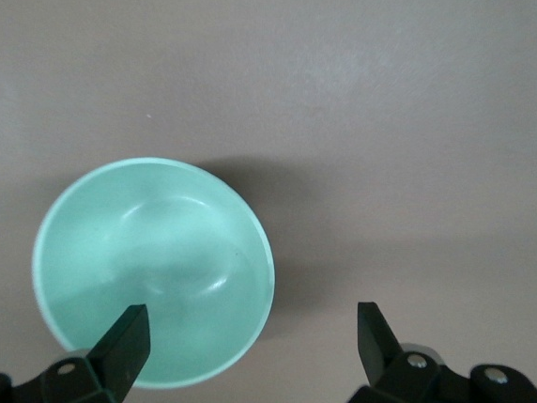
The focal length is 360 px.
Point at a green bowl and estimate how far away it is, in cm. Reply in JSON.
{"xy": [150, 231], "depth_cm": 24.4}
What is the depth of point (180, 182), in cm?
23.1
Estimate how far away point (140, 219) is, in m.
0.243
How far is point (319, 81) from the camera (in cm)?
23.6
